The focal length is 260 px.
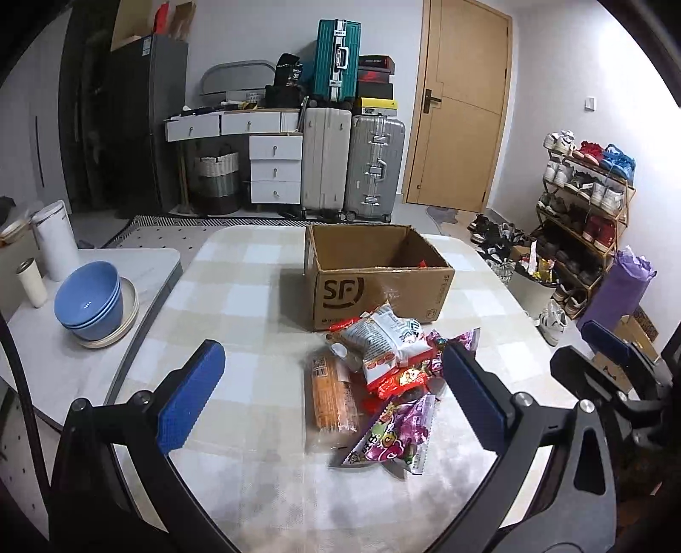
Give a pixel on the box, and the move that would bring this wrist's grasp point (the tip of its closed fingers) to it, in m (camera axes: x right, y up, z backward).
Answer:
(374,276), offset (0.058, 0.024, -0.241)

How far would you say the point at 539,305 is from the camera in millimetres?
992

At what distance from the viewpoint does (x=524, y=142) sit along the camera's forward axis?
1.814 m

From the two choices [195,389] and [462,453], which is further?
[462,453]

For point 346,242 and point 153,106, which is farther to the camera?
point 153,106

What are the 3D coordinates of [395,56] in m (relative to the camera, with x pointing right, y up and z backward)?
(0.532, 1.846, -1.678)

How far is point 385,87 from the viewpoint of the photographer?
5.172 feet

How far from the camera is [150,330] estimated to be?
0.374m

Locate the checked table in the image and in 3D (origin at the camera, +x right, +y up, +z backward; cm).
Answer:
(238, 298), at (-18.0, -5.6, -47.4)

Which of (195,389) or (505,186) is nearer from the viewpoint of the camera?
(195,389)

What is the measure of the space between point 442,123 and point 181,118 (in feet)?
7.340

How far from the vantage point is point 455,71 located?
5.617 ft

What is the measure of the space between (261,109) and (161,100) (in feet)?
3.056

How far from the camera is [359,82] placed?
154.7 cm

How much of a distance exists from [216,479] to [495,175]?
10.195ft

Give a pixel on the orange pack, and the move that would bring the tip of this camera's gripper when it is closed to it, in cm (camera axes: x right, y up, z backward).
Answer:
(331, 397), offset (-0.2, -12.1, -16.0)

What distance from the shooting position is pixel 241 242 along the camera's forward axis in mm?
646

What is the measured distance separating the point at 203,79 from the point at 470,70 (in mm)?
2477

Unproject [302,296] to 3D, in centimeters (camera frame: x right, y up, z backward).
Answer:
(-5.9, -5.3, -49.3)

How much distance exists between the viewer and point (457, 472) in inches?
8.76
